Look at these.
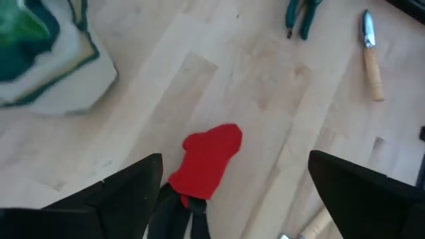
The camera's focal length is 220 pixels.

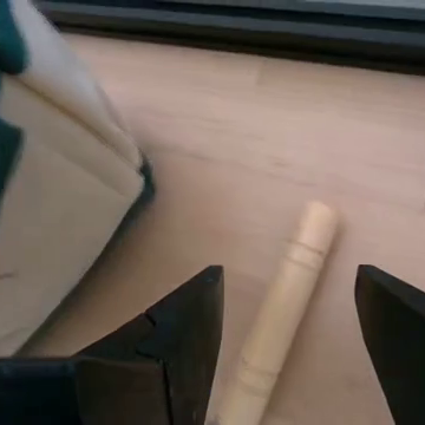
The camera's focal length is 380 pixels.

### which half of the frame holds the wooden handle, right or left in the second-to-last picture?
right

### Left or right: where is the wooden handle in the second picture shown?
right

